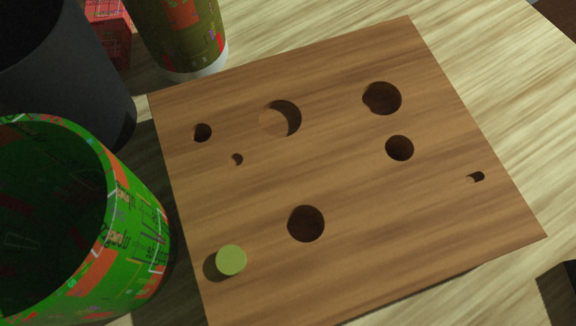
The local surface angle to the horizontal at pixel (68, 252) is 0°.
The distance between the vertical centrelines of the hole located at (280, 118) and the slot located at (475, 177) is 5.3 in.
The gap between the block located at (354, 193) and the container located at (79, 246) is 0.3 in.
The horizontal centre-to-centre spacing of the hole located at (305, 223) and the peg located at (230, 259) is 2.0 in.
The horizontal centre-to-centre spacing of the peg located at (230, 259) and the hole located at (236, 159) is 2.6 in.
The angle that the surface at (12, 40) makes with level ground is 86°.
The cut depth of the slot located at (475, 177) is 0.2 in.
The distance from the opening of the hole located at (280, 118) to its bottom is 0.3 in.
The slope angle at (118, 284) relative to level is 89°.
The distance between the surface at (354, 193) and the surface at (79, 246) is 7.6 in.
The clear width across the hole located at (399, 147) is 0.8 in.
